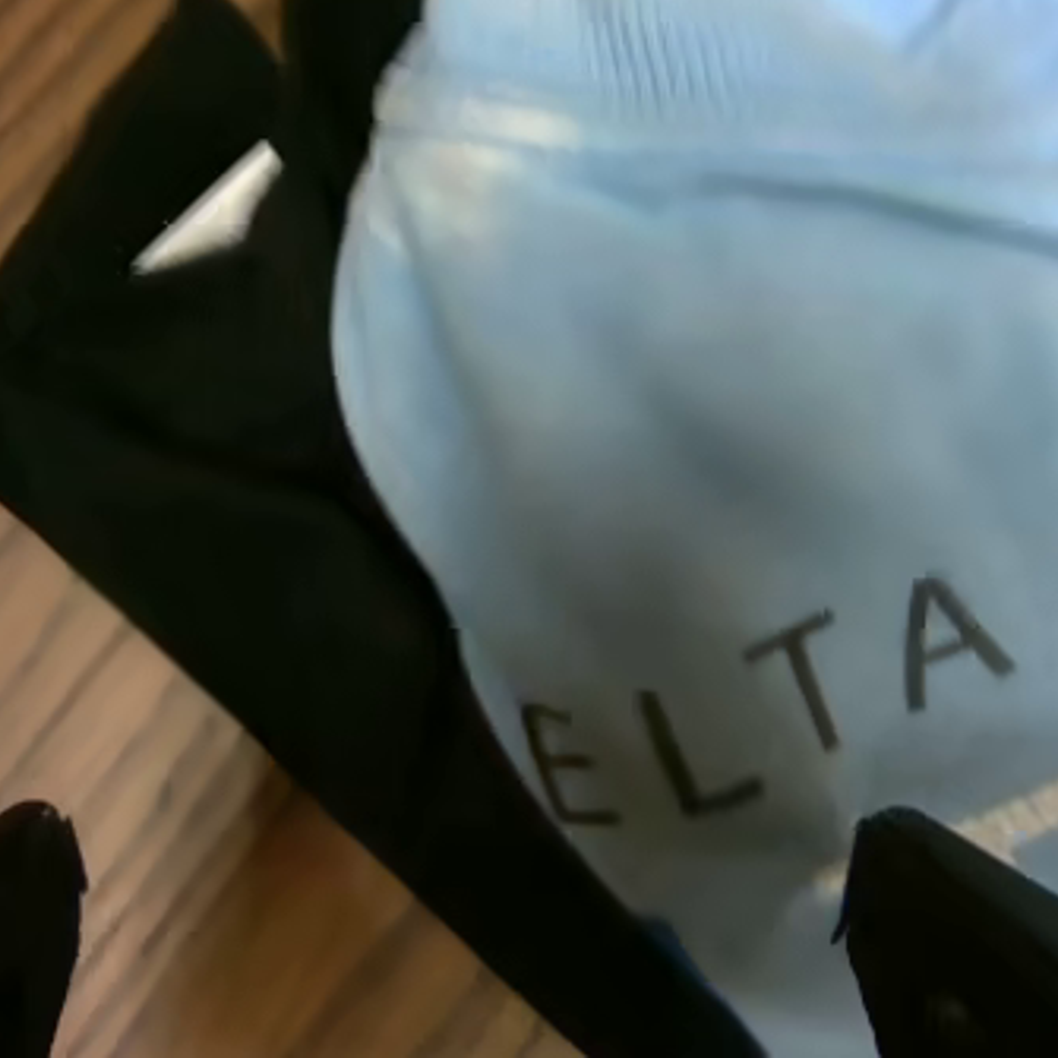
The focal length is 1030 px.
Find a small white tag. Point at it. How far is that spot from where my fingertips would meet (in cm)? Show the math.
Where the fingertips would meet: at (459, 862), depth ≈ 9.5 cm
Small white tag: at (210, 213), depth ≈ 15.0 cm
Ahead = object depth - fingertip depth = 15.0 - 9.5 = 5.5 cm
Right of the fingertips ≈ -3.7 cm
Down from the fingertips ≈ -7.5 cm
Total distance = √(ahead² + right² + down²) = √(5.5² + (-3.7)² + (-7.5)²) = 10.0 cm
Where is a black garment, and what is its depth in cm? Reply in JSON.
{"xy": [187, 459], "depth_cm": 14.6}
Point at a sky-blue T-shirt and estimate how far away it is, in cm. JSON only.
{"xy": [819, 396], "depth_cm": 11.8}
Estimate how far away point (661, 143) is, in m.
0.12
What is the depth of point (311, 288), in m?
0.15
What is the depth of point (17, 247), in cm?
15.3
